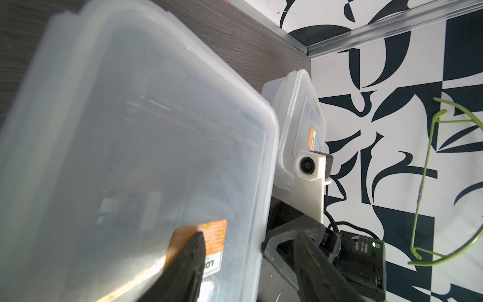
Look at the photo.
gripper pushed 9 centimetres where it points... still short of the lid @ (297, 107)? Yes.
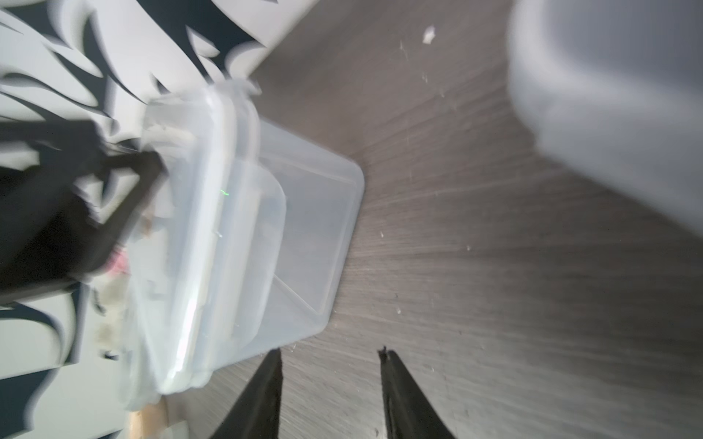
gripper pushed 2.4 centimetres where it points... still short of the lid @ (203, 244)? Yes.
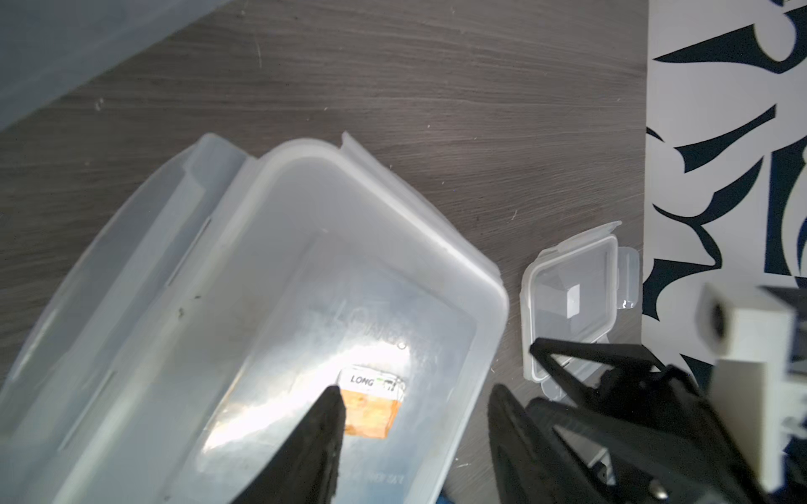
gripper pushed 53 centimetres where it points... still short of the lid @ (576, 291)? No.
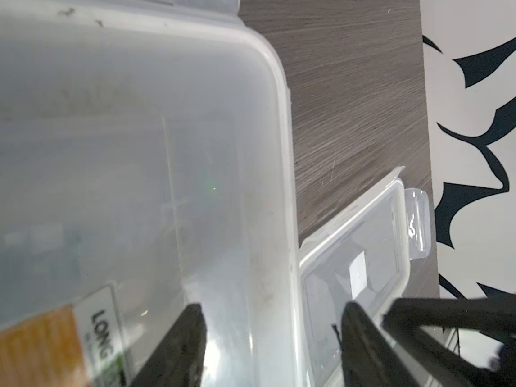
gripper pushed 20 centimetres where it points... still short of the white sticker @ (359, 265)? No.
